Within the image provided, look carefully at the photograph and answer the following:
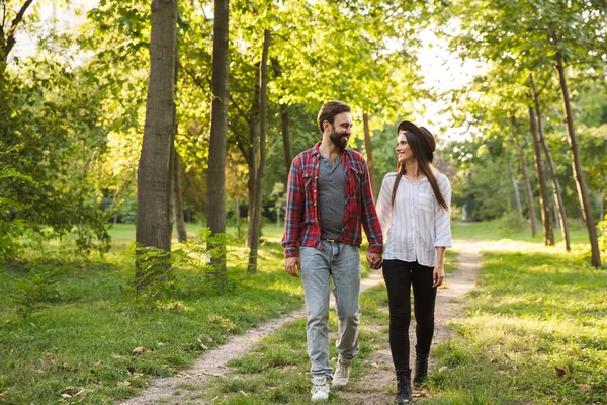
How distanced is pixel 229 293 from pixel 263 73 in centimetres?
651

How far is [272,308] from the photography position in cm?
1036

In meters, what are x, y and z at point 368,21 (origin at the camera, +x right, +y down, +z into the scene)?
(1.73, -4.78, 16.80)

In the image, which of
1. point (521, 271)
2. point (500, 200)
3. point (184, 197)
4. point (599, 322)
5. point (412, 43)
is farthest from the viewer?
point (500, 200)

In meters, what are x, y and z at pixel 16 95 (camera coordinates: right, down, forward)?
(-6.55, -2.44, 14.49)

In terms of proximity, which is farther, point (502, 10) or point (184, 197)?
point (184, 197)

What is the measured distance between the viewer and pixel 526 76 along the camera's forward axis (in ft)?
52.0

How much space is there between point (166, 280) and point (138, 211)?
1.30m

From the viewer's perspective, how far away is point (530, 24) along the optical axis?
14.3m

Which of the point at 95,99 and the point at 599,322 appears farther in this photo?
the point at 95,99

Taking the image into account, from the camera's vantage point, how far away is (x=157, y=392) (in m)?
5.68

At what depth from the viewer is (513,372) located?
230 inches

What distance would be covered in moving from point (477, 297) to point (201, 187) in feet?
76.8

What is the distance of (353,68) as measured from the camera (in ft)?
54.9

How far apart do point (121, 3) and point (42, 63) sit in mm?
3653

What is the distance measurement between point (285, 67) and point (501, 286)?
9179 mm

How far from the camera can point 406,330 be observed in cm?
538

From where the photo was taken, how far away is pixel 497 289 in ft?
41.5

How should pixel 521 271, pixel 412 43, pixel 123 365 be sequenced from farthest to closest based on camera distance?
1. pixel 412 43
2. pixel 521 271
3. pixel 123 365

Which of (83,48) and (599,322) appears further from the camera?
(83,48)

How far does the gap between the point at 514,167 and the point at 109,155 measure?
37.7 meters

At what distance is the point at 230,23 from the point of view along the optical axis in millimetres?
18922

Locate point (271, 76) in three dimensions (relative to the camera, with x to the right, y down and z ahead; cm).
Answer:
(-99, -390, 1966)
